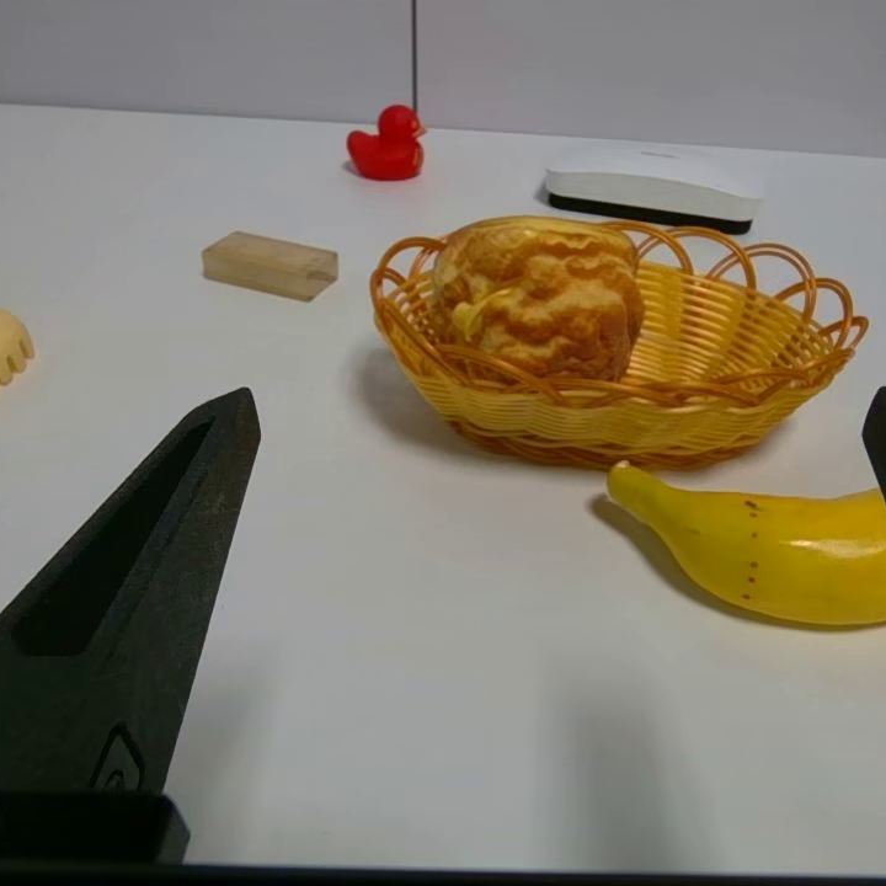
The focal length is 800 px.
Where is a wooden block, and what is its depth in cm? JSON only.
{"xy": [272, 266], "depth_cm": 39.6}
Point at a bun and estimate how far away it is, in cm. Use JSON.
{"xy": [535, 275], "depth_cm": 25.4}
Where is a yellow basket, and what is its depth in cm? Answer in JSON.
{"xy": [694, 414], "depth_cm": 26.6}
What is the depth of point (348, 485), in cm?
28.8
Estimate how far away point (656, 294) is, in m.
0.34
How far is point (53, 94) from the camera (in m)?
0.62
